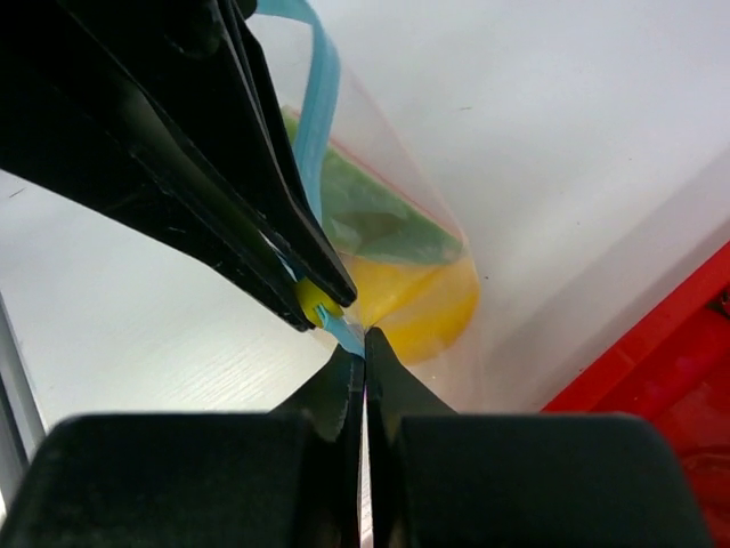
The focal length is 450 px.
Please verify whether the lens is less than 70 centimeters from the spot at pixel 58,405. Reply YES or NO. YES
Find the real distance, not the image one, between the spot at pixel 469,138 and the spot at pixel 583,120. Estimated: 8.6 centimeters.
Check whether the distance from the camera to the spot at pixel 583,120 exceeds 20 centimeters. Reply YES or NO. YES
the spot at pixel 451,502 or the spot at pixel 469,138 nearer to camera The spot at pixel 451,502 is closer to the camera.
So how far away from us is the spot at pixel 439,199 in this picture? About 33.1 centimeters.
Tell me the distance from the viewpoint to the spot at pixel 598,409. It's 20.5 centimeters away.
the depth at the spot at pixel 575,282? Roughly 29.7 centimeters.
